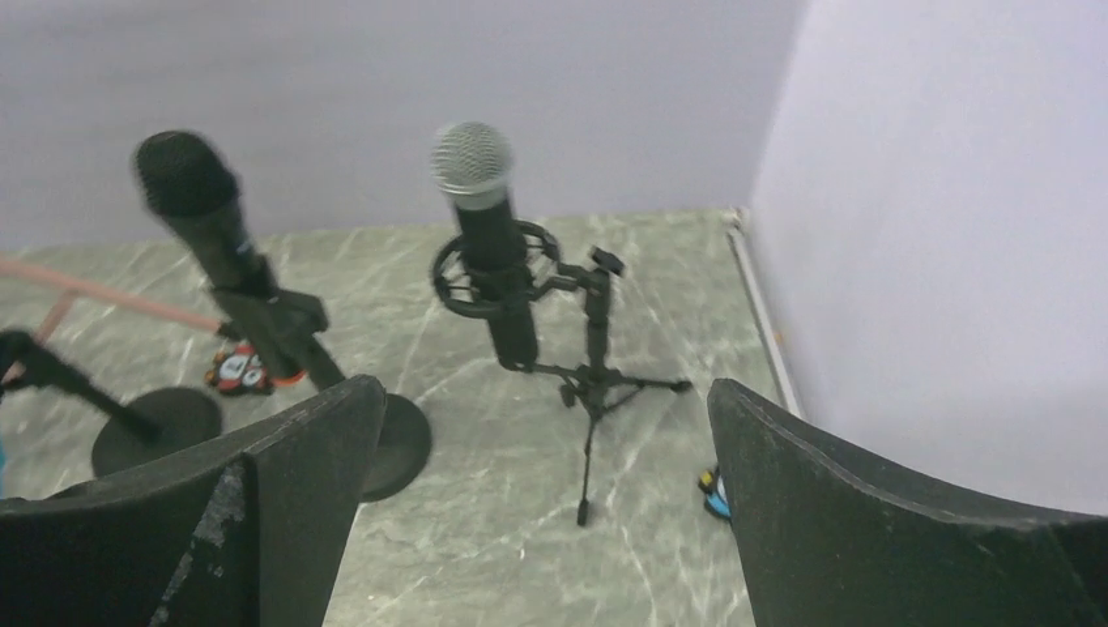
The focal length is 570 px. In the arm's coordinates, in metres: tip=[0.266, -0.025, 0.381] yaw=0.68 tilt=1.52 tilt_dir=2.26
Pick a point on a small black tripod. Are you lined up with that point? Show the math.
Small black tripod: pixel (589, 379)
Where the gripper would land if lowered straight down: (590, 621)
Error right in the image ≈ 0.005 m
Error up in the image ≈ 0.175 m
Image right, in the arm's axes = (cos(yaw), sin(yaw)) = (cos(0.68), sin(0.68)) = (0.778, 0.629)
Image up, in the arm's axes = (-sin(yaw), cos(yaw)) = (-0.629, 0.778)
Move = error right * image right + error up * image up = 0.005 * (0.778, 0.629) + 0.175 * (-0.629, 0.778) = (-0.106, 0.139) m
New position = tip + move = (0.266, -0.025) + (-0.106, 0.139) = (0.160, 0.114) m
Distance to move = sqrt((-0.106)^2 + 0.139^2) = 0.175 m
Lined up (within 0.02 m)? 0.175 >= 0.02, so no
